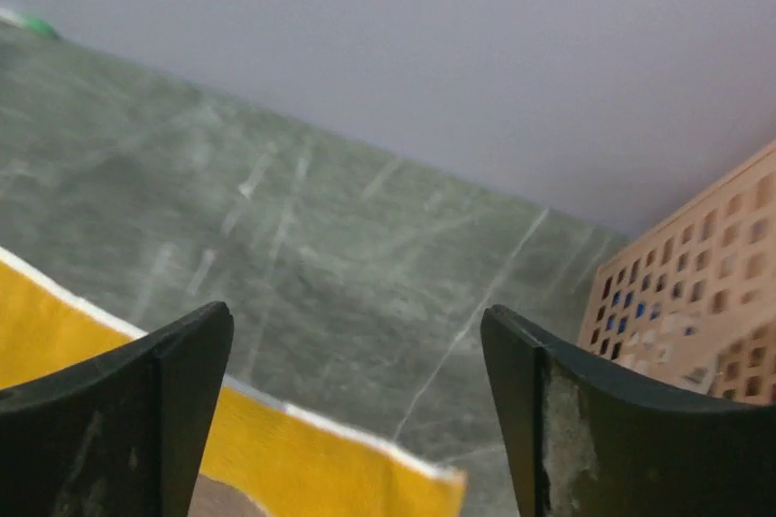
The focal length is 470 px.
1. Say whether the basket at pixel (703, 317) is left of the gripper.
no
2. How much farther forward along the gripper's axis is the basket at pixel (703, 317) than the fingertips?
~5.4 cm
